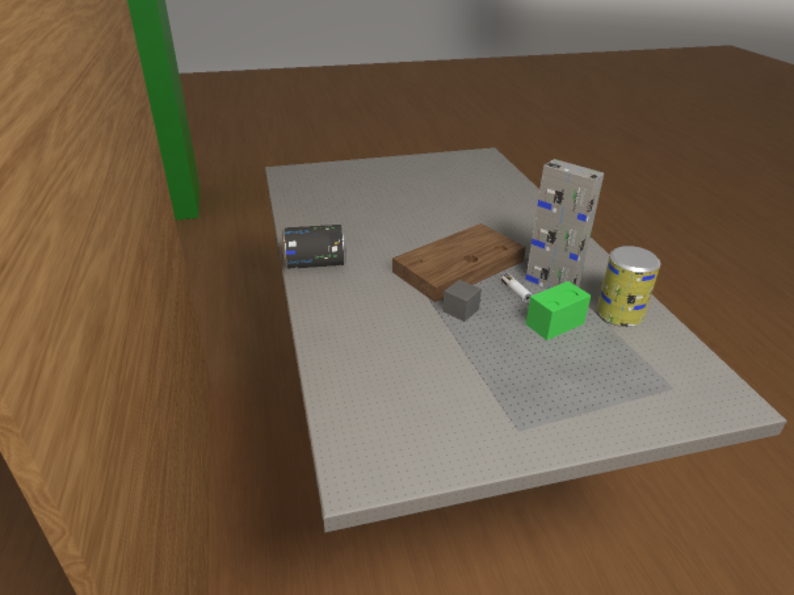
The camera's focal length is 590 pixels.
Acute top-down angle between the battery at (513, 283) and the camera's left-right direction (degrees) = 65
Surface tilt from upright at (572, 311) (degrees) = 1
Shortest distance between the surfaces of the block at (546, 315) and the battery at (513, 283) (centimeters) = 4
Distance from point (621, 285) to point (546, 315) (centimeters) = 12
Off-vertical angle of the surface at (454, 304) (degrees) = 1
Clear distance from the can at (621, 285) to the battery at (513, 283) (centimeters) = 11
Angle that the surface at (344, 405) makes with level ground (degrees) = 0
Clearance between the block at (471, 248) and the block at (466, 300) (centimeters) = 2
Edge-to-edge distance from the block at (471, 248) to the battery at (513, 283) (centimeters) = 3
